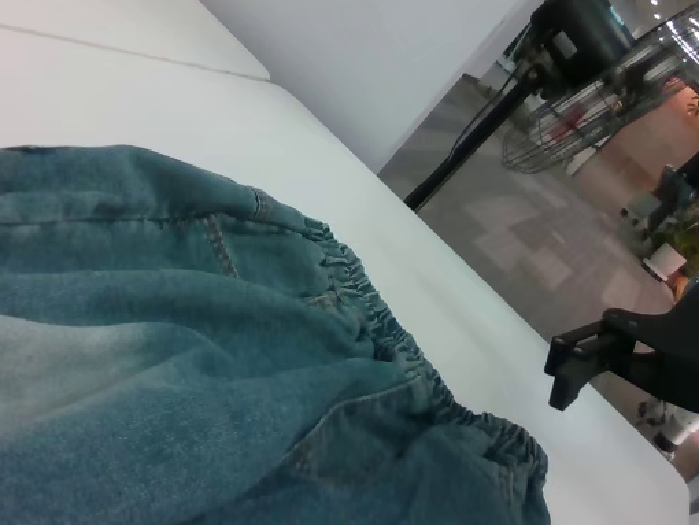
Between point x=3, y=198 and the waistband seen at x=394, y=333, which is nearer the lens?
point x=3, y=198

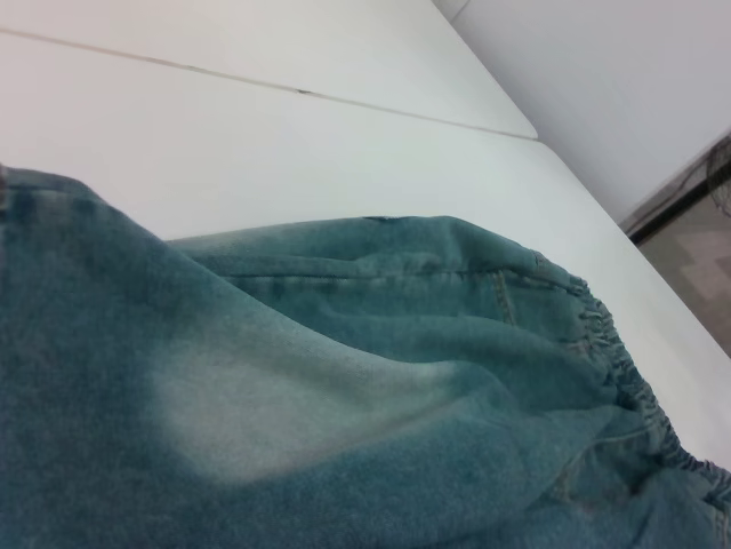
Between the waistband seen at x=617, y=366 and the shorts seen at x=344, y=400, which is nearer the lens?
shorts

